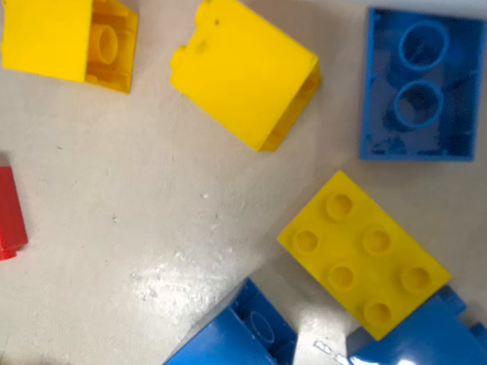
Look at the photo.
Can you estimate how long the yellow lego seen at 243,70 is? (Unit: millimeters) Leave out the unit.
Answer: 47
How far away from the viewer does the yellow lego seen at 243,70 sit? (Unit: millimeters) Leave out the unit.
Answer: 115
